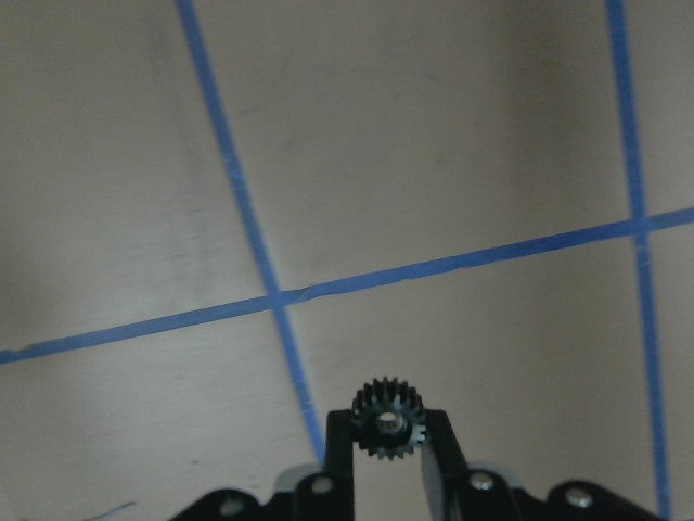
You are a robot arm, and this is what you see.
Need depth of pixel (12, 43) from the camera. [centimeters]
Its depth is about 29.5 centimeters.

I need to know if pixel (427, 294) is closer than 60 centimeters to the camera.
Yes.

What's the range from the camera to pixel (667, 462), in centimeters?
Estimated at 36.2 centimeters.

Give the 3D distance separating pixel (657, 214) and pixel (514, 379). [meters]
About 0.140 meters, straight-line.

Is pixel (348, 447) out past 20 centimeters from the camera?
No.

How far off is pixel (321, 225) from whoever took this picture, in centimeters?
Approximately 32.1 centimeters.

